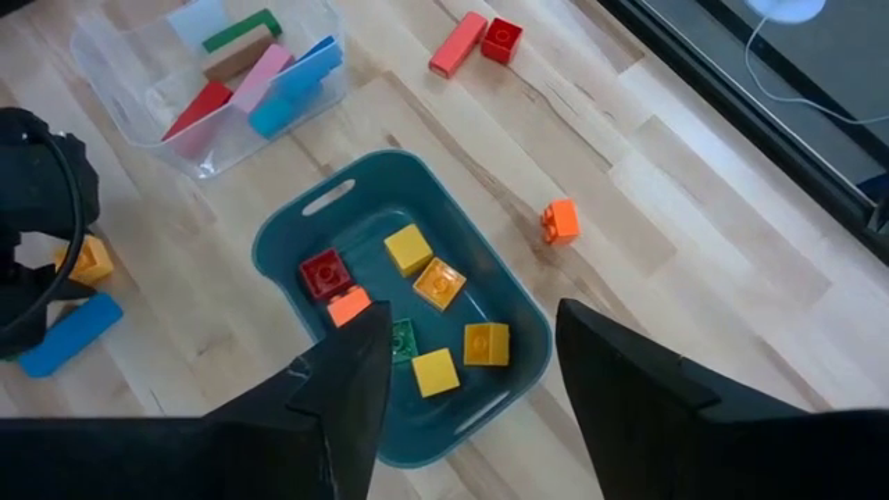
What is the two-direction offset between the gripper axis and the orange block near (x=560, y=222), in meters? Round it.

right 0.09, down 0.06

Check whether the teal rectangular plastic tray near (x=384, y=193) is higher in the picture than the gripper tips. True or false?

True

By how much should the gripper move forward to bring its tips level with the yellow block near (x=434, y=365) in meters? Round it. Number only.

0.20

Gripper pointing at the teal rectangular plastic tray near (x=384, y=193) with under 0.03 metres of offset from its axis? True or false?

False

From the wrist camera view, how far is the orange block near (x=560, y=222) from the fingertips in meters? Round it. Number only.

0.29

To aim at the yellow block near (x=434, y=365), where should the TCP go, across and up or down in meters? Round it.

left 0.02, down 0.15

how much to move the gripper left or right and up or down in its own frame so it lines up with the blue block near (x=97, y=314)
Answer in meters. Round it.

left 0.30, down 0.13

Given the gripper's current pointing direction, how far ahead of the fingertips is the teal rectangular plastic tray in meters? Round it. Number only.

0.29

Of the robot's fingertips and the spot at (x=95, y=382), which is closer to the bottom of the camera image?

The spot at (x=95, y=382)

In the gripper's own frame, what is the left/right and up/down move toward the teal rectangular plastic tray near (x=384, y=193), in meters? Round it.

left 0.06, down 0.04

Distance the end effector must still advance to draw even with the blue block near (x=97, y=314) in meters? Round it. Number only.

0.23

